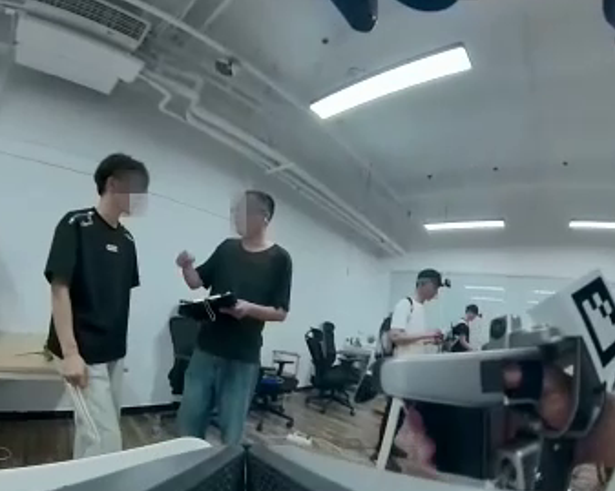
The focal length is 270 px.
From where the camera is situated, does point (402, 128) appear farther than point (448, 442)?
Yes

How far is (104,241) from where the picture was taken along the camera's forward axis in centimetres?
100.2

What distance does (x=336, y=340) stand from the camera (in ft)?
15.326

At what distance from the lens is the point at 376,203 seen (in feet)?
18.169

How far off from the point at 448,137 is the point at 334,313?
311.7 cm

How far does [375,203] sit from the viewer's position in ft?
17.958

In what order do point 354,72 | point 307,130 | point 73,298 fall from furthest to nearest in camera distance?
point 307,130 → point 354,72 → point 73,298

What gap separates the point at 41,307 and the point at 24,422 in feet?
3.198

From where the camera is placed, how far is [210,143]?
2940 mm

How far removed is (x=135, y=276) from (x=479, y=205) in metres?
6.050

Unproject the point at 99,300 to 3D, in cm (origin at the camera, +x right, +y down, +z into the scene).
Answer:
(-85.3, 19.4, 91.9)

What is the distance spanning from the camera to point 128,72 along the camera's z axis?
5.881 ft

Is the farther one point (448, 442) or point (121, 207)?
point (121, 207)

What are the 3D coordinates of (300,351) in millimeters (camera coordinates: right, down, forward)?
(-67, 1529, 3851)

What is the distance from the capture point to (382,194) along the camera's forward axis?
528.7 centimetres

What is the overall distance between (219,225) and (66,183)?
1574mm

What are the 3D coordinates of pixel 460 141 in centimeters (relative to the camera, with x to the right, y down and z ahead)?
(211.8, -147.2, 378.3)

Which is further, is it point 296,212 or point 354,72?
point 296,212

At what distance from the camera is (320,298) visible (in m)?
4.310

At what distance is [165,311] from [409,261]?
16.545 feet

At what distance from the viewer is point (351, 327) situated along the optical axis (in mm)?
5088

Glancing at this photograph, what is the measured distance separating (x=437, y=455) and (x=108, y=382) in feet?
4.019

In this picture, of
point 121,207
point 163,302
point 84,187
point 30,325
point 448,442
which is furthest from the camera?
point 163,302
